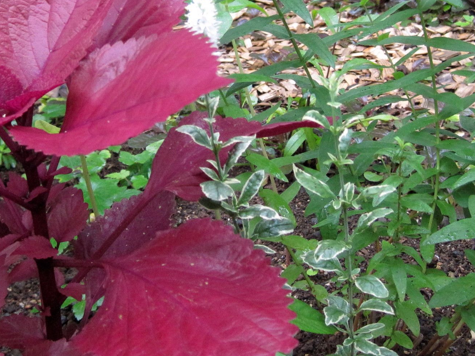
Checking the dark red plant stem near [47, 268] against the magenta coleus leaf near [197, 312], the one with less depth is the magenta coleus leaf.
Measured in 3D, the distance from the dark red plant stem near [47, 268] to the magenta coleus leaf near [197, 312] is 19 centimetres.
